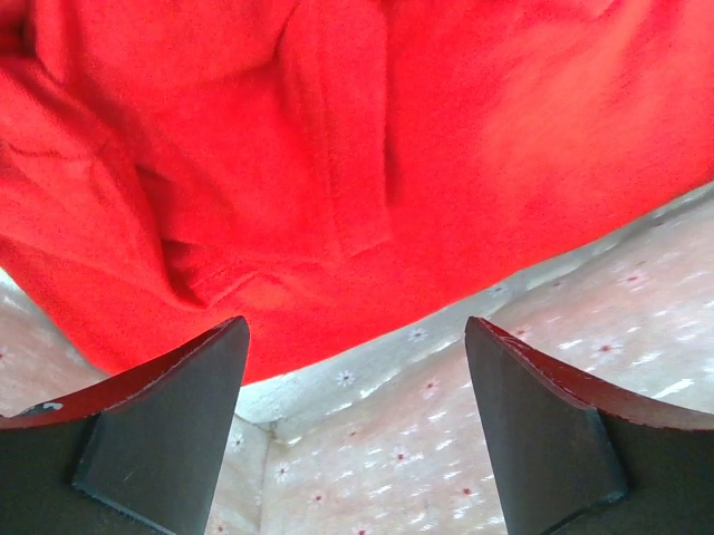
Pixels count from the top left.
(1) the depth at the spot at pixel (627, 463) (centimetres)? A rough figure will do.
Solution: 6
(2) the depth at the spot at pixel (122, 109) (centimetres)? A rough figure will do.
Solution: 13
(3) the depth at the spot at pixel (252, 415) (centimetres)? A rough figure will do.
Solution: 25
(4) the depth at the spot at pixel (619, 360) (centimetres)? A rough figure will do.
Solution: 15
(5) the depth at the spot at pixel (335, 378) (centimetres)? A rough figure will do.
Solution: 24
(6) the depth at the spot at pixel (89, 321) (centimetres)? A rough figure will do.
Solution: 18
